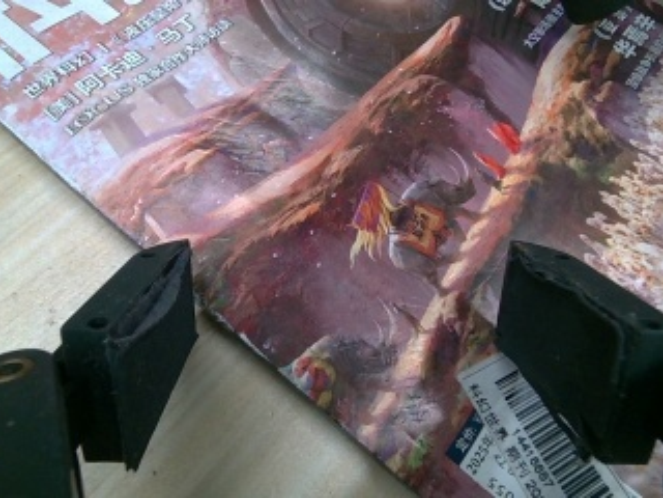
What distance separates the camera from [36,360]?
0.192ft

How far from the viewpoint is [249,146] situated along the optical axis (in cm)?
13.0

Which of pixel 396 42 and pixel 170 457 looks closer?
pixel 170 457

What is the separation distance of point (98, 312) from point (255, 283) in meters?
0.049

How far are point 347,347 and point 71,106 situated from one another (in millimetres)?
105

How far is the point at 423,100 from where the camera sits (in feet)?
0.481

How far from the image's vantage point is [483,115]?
147mm

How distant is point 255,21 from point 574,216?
117 millimetres

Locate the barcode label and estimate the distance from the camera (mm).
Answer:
[535, 430], 105 mm

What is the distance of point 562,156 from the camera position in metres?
0.141

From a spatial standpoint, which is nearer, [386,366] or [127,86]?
[386,366]

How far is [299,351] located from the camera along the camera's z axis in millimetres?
106

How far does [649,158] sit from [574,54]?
45 millimetres

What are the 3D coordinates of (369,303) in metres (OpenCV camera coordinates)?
(0.009, 0.014, 0.113)

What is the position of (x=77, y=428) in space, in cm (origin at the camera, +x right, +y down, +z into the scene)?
(-3.5, 2.5, 6.1)

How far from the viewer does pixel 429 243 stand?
12.4cm

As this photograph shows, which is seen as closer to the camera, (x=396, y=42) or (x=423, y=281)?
(x=423, y=281)

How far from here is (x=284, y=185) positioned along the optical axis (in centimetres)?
12.6
